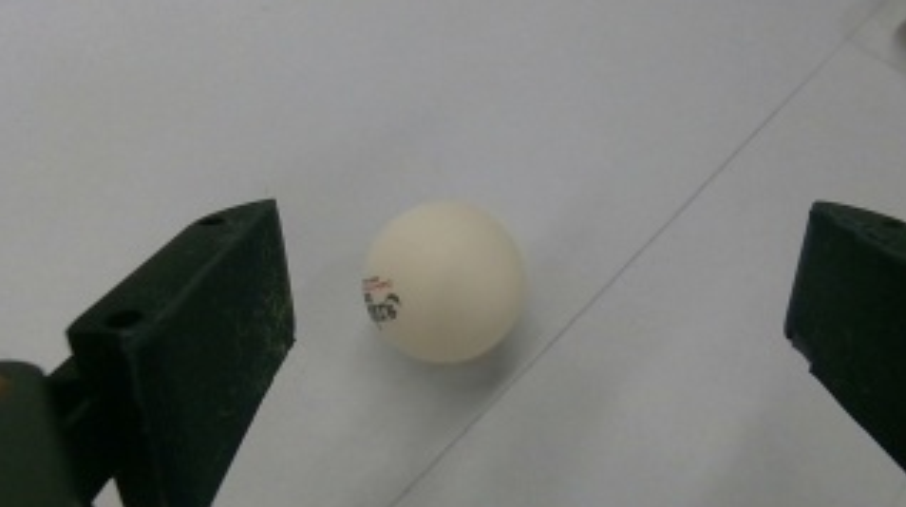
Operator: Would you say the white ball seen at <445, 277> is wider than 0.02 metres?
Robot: yep
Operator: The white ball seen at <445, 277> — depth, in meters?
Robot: 0.138 metres
